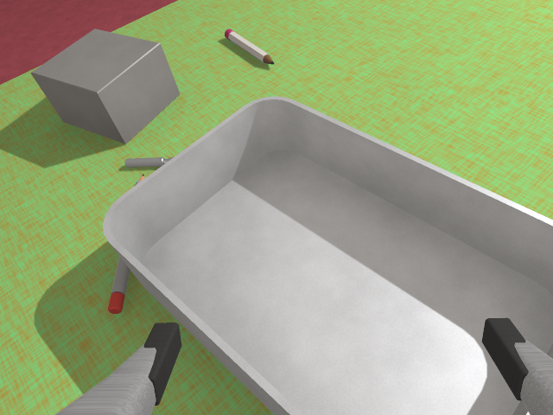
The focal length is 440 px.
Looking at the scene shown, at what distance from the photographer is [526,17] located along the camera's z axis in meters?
0.42

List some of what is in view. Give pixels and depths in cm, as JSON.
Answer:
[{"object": "pencil", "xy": [248, 47], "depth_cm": 44.8}, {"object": "box", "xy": [109, 84], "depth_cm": 35.5}, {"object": "bin", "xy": [349, 267], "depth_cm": 27.2}]

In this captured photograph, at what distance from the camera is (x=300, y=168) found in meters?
0.33

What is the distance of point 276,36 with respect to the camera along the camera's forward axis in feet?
1.54

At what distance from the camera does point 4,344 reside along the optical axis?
0.920 feet

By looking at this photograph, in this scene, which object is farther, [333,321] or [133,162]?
[133,162]

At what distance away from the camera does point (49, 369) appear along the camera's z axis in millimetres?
265

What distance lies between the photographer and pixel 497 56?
391 millimetres

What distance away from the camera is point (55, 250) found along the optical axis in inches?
12.75

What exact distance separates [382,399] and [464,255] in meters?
0.10

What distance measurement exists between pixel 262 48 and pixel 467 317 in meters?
0.34

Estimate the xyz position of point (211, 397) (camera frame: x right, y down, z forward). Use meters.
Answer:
(-0.035, 0.102, 0.239)

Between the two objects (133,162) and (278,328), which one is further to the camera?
(133,162)

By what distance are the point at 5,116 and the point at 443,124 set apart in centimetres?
41.4

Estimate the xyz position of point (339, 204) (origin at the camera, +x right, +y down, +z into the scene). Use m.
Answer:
(0.044, -0.002, 0.306)

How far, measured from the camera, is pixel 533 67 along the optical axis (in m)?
0.37

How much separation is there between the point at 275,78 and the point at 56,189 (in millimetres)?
216
